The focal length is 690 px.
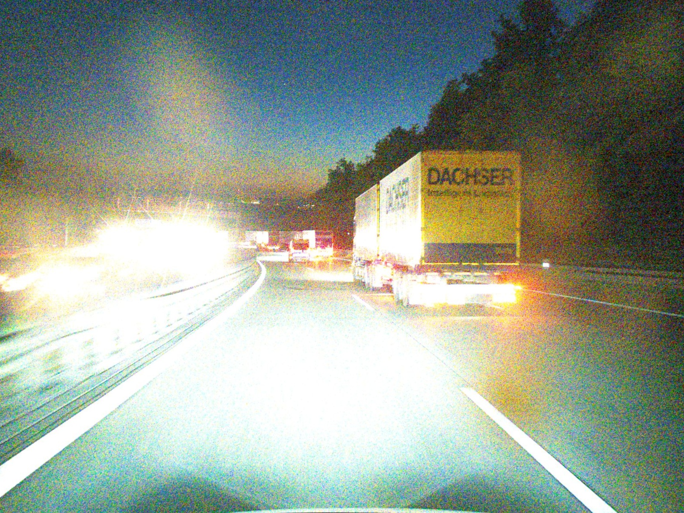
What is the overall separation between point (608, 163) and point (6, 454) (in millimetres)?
38614

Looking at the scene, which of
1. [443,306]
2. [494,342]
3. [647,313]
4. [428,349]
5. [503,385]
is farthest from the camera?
[443,306]

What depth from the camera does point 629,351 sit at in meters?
11.0

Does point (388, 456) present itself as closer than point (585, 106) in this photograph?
Yes

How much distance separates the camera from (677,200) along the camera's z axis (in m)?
33.1

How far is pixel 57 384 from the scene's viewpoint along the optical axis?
802 centimetres

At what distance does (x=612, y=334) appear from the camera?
44.2ft

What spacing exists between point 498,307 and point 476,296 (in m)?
1.39

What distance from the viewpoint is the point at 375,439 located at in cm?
578

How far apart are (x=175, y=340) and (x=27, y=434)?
6608 mm

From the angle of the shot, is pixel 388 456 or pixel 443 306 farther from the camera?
pixel 443 306

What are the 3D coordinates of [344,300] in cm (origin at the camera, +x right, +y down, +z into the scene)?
(8, 139, 2277)

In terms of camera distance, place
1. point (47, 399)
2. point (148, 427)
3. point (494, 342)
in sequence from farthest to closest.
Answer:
point (494, 342), point (47, 399), point (148, 427)

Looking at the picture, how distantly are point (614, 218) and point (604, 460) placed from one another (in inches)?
1376

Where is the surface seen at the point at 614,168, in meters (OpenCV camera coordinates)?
(15.36, -4.76, 39.24)

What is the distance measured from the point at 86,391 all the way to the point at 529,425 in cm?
486

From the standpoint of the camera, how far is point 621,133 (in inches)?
1666

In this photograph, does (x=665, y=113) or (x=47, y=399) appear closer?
(x=47, y=399)

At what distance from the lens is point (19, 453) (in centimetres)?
522

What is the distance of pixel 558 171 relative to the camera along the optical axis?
45650mm

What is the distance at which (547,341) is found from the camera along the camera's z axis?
1237cm

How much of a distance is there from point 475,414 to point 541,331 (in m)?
7.52

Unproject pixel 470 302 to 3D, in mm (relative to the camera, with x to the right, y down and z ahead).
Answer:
(3045, 1024, 16399)
